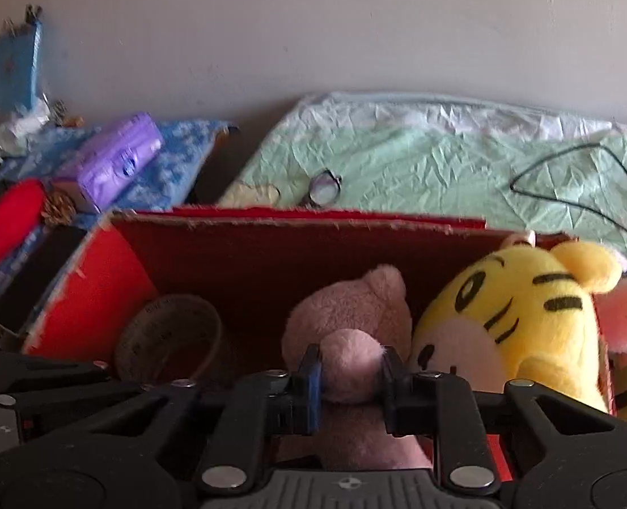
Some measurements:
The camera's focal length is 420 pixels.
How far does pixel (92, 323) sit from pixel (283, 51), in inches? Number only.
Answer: 19.7
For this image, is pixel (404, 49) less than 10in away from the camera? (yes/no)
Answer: no
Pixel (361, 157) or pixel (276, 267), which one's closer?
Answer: pixel (276, 267)
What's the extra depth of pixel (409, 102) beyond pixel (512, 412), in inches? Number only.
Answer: 18.7
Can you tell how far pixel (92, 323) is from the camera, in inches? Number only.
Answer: 10.1
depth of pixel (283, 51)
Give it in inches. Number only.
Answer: 23.5
